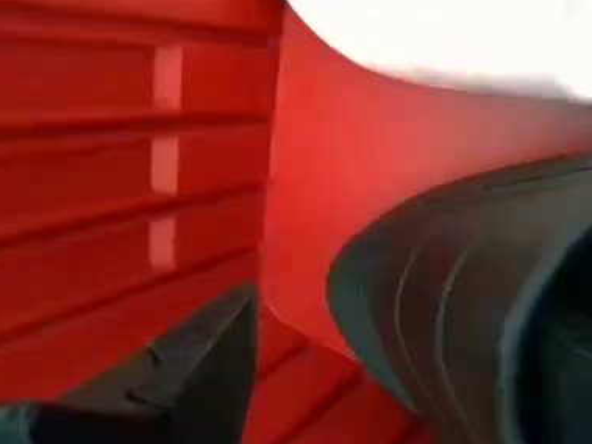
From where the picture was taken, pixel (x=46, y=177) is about 6.3 in away.
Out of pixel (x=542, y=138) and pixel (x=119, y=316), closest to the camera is pixel (x=542, y=138).
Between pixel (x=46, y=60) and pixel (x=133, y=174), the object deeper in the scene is pixel (x=133, y=174).
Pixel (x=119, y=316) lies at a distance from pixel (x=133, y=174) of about 2.2 in.
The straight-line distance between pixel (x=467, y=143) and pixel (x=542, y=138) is 1.0 in.
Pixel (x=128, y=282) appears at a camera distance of 7.8 in.
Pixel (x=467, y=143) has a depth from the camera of 6.9 in.
